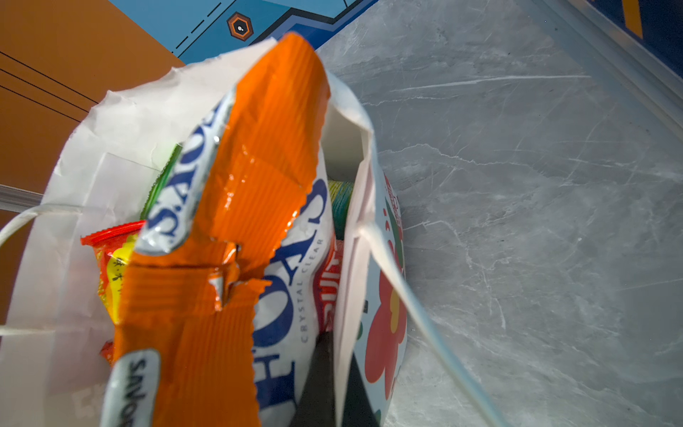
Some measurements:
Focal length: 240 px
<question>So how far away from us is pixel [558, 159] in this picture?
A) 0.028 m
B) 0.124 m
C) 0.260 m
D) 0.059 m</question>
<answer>C</answer>
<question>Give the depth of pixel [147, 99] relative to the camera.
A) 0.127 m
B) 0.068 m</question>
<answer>A</answer>
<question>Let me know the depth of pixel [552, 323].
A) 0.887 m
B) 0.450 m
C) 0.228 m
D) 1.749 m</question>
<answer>C</answer>
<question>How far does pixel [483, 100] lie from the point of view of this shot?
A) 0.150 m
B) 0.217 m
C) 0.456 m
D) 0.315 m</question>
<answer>D</answer>
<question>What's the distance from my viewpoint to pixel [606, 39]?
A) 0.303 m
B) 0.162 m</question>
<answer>A</answer>
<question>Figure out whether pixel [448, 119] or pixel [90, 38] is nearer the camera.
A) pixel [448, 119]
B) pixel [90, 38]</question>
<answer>A</answer>
